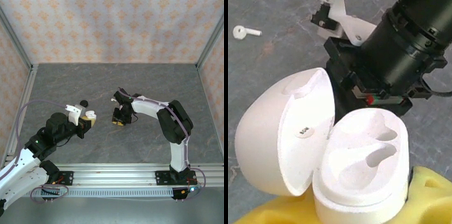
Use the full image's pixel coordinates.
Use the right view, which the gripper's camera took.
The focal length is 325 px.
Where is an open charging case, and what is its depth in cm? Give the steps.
Location: (363, 161)
Edge pixels: (252, 104), (404, 201)
Size in the image = sqrt((404 - 252)^2 + (201 - 104)^2) = 180 px
Physical size ≈ 3.9 cm
Depth = focal length * physical size / size in the image = 325 * 3.9 / 180 = 7.0 cm
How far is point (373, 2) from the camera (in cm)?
50.9
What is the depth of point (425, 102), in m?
0.41
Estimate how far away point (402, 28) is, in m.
0.25
